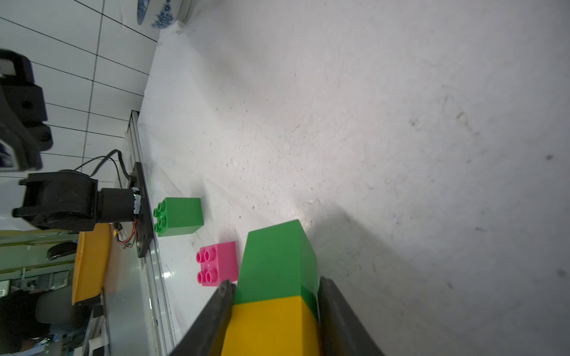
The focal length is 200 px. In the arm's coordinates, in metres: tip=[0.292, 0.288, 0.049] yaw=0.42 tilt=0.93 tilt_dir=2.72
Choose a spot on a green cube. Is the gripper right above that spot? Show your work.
Green cube: pixel (277, 259)
Where the gripper would land: (279, 291)
Gap right in the image ≈ 0.002 m
Gap up in the image ≈ 0.014 m
Image right, in the arm's axes = (cos(yaw), sin(yaw)) = (cos(0.42), sin(0.42)) = (0.913, 0.408)
Image up, in the arm's axes = (-sin(yaw), cos(yaw)) = (-0.408, 0.913)
Move = gap right · image right + gap up · image up = 0.002 · (0.913, 0.408) + 0.014 · (-0.408, 0.913) = (-0.004, 0.014) m
Goal = tip + move = (0.292, 0.288) + (-0.004, 0.014) = (0.288, 0.302) m
Distance to move = √((-0.004)² + 0.014²) = 0.015 m
Lined up (within 0.02 m)? 0.015 < 0.02, so yes
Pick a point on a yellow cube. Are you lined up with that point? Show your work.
Yellow cube: pixel (272, 326)
Where the gripper would land: (279, 291)
Gap right in the image ≈ 0.014 m (measured in the arm's xy plane; from this camera angle, the point appears left of the landing spot)
Gap up in the image ≈ -0.004 m
Image right, in the arm's axes = (cos(yaw), sin(yaw)) = (cos(0.42), sin(0.42)) = (0.913, 0.408)
Image up, in the arm's axes = (-sin(yaw), cos(yaw)) = (-0.408, 0.913)
Move = gap right · image right + gap up · image up = 0.014 · (0.913, 0.408) + (-0.004) · (-0.408, 0.913) = (0.014, 0.002) m
Goal = tip + move = (0.292, 0.288) + (0.014, 0.002) = (0.306, 0.290) m
Distance to move = √(0.014² + 0.002²) = 0.014 m
Lined up (within 0.02 m)? 0.014 < 0.02, so yes
